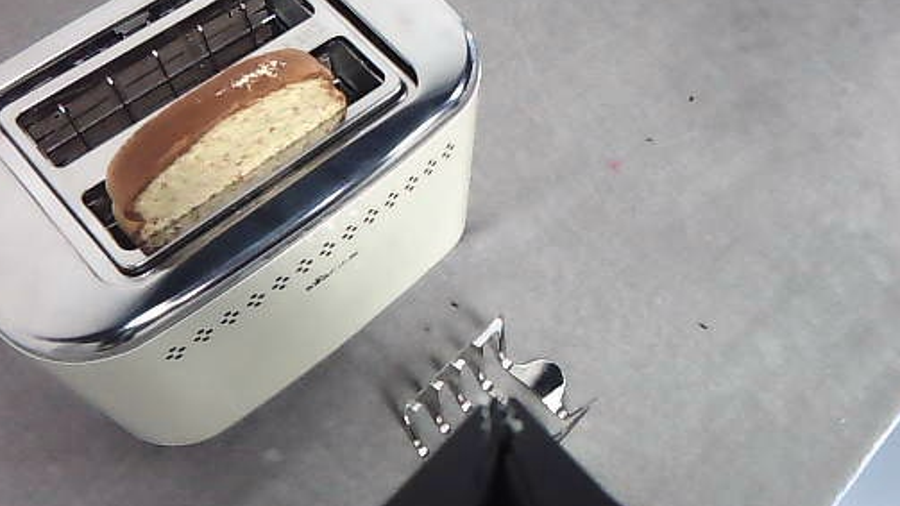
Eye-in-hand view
(1) How long is the bread near (x=274, y=104), measured along its longest visible side? Use cm.
Solution: 10.0 cm
(2) How far does the camera sit from the toaster near (x=178, y=337)? Use cm.
Solution: 34.9 cm
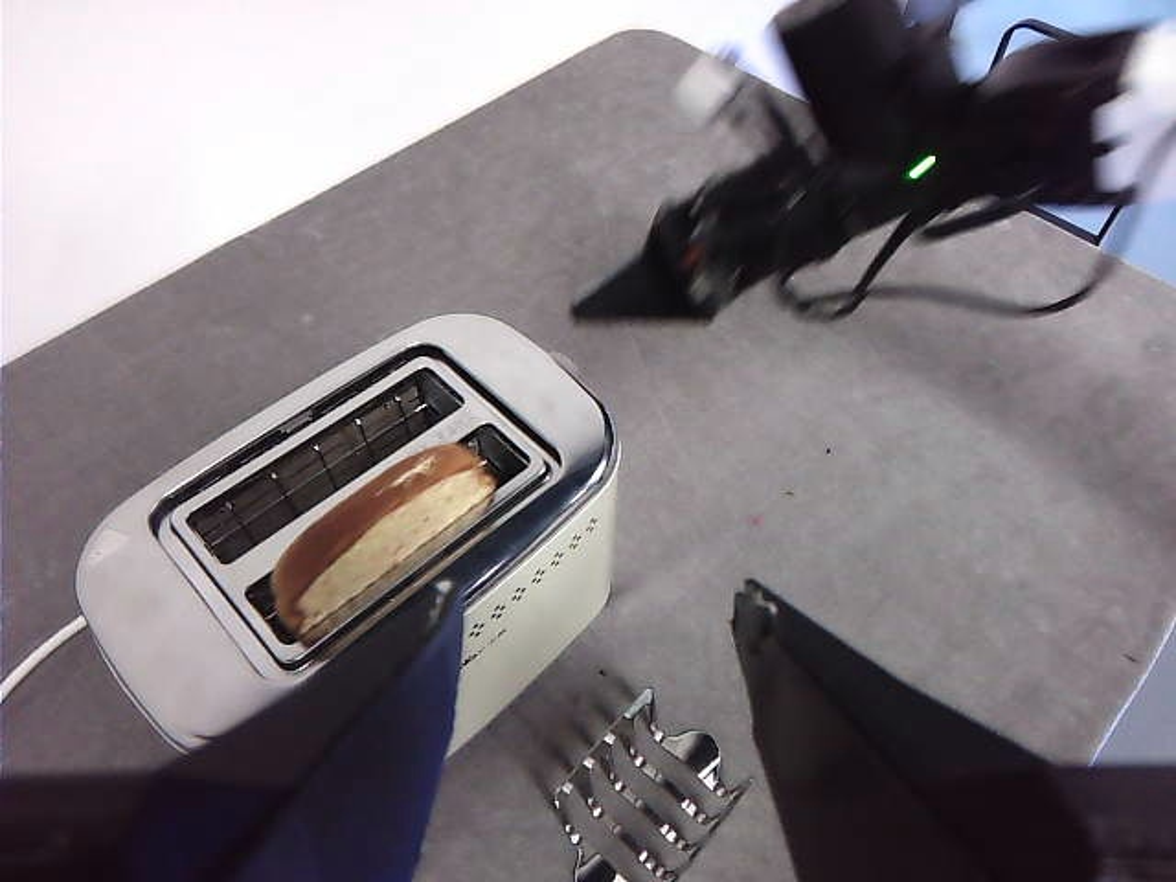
(3) How far does the camera sit from the bread near (x=386, y=524)? Use cm.
Solution: 34.2 cm
